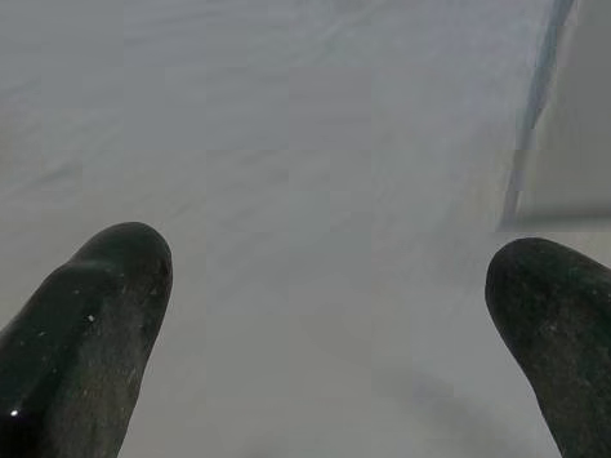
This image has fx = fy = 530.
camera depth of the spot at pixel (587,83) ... 13.7 centimetres
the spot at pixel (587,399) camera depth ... 7.5 centimetres
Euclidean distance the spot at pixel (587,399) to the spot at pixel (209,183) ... 9.3 centimetres
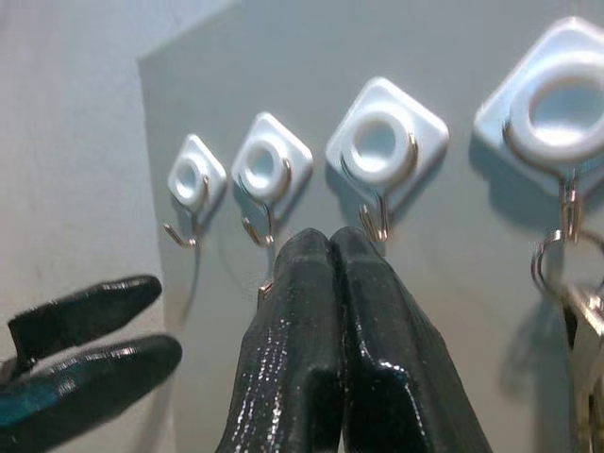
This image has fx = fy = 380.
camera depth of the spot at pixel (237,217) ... 20.9 centimetres
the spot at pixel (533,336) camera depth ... 12.2 centimetres
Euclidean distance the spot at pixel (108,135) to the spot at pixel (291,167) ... 18.6 centimetres
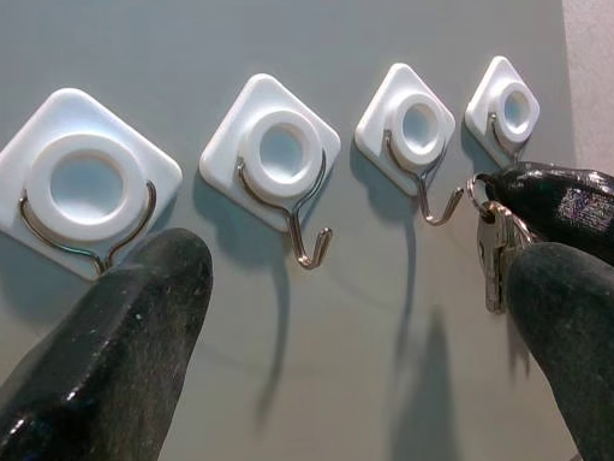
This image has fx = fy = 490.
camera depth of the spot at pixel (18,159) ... 12.3 centimetres
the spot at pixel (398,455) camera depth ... 20.2 centimetres
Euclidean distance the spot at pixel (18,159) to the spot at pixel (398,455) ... 17.4 centimetres
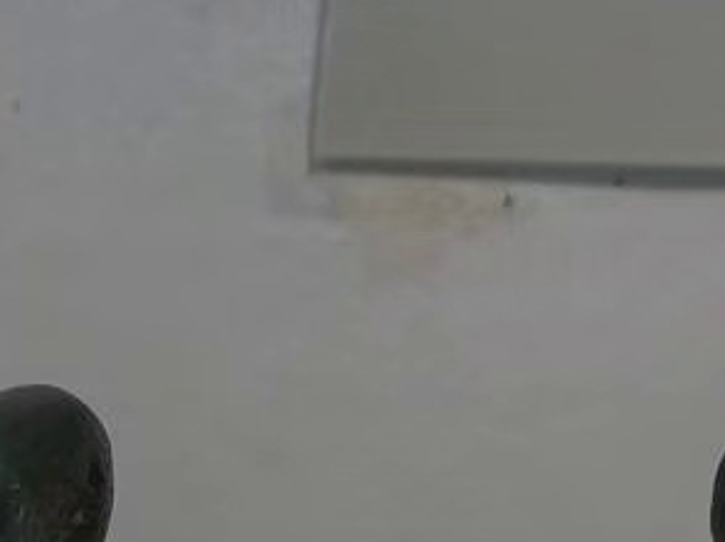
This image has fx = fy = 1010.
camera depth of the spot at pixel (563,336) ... 47.9 centimetres
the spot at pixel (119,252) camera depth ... 42.2 centimetres
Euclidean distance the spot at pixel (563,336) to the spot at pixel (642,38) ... 13.8 centimetres
